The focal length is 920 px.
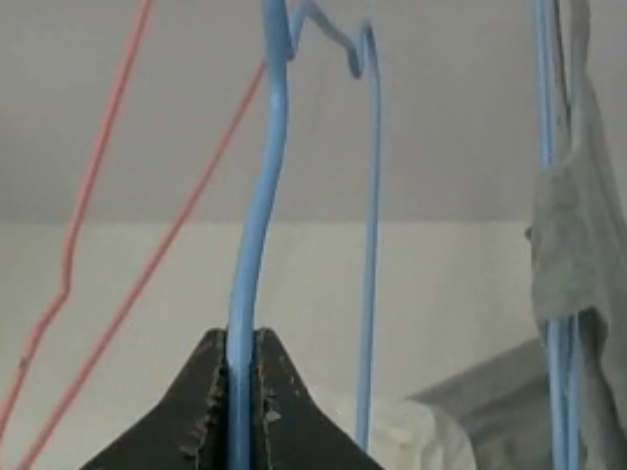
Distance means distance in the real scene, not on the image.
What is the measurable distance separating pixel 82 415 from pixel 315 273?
9.45 inches

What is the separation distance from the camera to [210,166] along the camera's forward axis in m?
0.861

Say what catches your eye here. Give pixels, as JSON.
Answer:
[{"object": "light-blue wire hanger", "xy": [544, 5]}]

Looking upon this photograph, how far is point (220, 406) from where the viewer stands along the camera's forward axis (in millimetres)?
110

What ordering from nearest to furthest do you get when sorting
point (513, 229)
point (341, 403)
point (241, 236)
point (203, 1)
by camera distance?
point (341, 403)
point (203, 1)
point (513, 229)
point (241, 236)

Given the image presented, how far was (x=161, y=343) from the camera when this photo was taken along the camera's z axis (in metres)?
0.804

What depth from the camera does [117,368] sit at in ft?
2.588

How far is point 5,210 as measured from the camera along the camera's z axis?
0.987 metres

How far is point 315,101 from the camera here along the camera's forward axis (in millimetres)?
800

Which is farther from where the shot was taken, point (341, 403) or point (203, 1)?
point (203, 1)

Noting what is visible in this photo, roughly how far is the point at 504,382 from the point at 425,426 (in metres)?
0.083

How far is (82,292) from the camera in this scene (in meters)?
0.883

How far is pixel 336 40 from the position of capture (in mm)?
736

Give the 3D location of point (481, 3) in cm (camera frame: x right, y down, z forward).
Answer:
(12.8, -17.9, 70.8)

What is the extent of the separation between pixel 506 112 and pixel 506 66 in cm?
4.5

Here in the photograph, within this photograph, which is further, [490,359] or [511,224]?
[511,224]

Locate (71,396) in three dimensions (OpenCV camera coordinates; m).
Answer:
(-0.199, 0.133, 0.743)

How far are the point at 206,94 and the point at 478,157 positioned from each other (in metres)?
0.248
